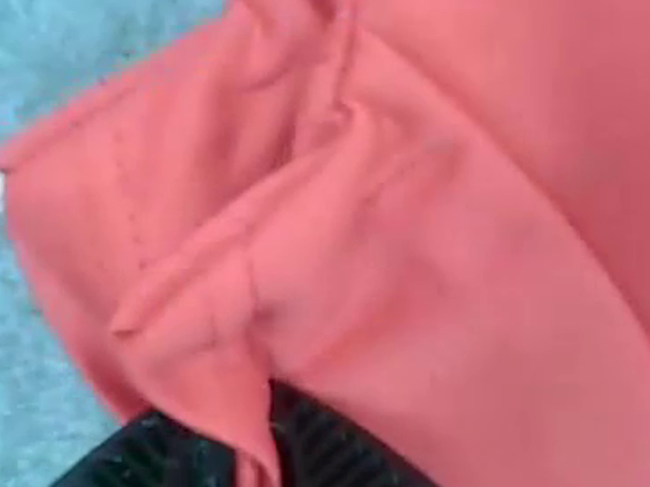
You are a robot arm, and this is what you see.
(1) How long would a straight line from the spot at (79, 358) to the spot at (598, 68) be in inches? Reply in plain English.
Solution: A straight line from the spot at (79, 358) to the spot at (598, 68) would be 3.1 inches long.
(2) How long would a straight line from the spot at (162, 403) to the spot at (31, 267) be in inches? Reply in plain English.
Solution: A straight line from the spot at (162, 403) to the spot at (31, 267) would be 1.0 inches long.
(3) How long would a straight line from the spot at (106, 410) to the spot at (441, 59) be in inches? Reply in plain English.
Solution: A straight line from the spot at (106, 410) to the spot at (441, 59) would be 2.7 inches long.
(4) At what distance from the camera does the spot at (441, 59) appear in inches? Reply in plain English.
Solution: The camera sees the spot at (441, 59) at a depth of 4.2 inches.
